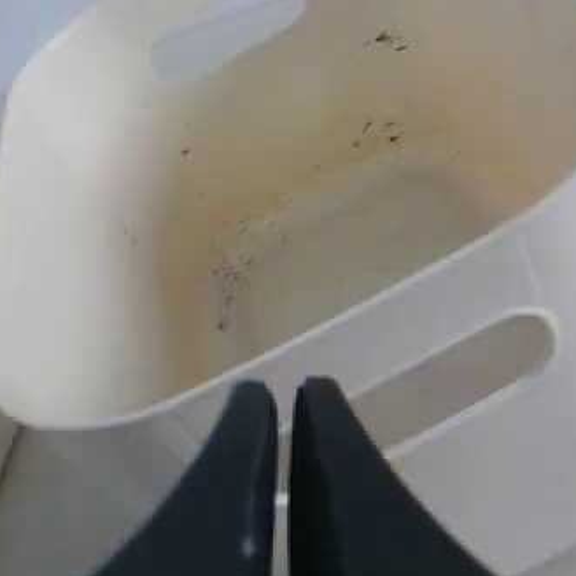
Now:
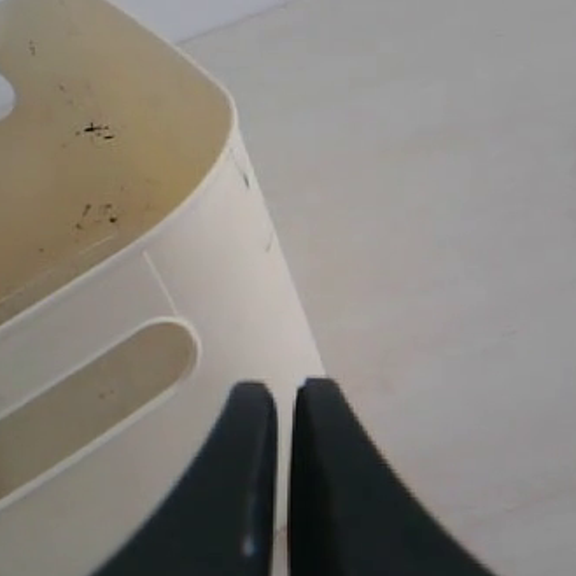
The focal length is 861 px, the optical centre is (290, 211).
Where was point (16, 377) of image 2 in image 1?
[356, 365]
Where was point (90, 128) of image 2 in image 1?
[381, 38]
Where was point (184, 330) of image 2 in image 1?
[545, 321]
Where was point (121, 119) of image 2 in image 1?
[420, 31]
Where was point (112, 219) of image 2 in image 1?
[393, 138]
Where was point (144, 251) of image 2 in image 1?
[517, 232]
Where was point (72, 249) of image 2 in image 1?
[350, 167]
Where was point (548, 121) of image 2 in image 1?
out of view
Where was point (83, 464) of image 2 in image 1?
[411, 456]
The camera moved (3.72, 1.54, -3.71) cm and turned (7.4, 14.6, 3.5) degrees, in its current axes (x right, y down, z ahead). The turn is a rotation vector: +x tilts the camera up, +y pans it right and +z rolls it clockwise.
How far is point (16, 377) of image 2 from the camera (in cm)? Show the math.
Match in image 1: (356, 365)
Lens distortion: small
Without the rotation = (356, 365) rotated by (-7.4, -14.6, -3.5) degrees = (147, 489)
Disparity in x = 147 - 16 = 131 px
Pixels from centre = 147 - 290 = -143 px
Depth = (focal length * move right - pixels from centre * move ahead) / disparity = (861 * 3.72 - (-143) * (-3.71)) / 131 = (3202.92 - 530.53) / 131 = 2672.39 / 131 = 20.4 cm
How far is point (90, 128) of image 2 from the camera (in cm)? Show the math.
Match in image 1: (381, 38)
Lens distortion: small
Without the rotation = (381, 38) rotated by (-7.4, -14.6, -3.5) degrees = (153, 153)
Disparity in x = 153 - 90 = 63 px
Pixels from centre = 153 - 290 = -137 px
Depth = (focal length * move right - pixels from centre * move ahead) / disparity = (861 * 3.72 - (-137) * (-3.71)) / 63 = (3202.92 - 508.27) / 63 = 2694.65 / 63 = 42.8 cm
